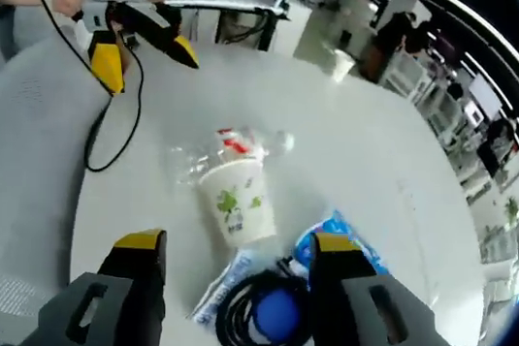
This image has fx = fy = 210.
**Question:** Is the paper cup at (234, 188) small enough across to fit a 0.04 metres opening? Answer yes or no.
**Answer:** no

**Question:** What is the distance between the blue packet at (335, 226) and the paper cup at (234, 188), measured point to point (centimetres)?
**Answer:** roughly 12.8 centimetres

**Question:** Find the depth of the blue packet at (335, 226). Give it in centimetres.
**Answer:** roughly 20.4 centimetres

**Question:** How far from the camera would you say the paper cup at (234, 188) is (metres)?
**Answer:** roughly 0.196 metres

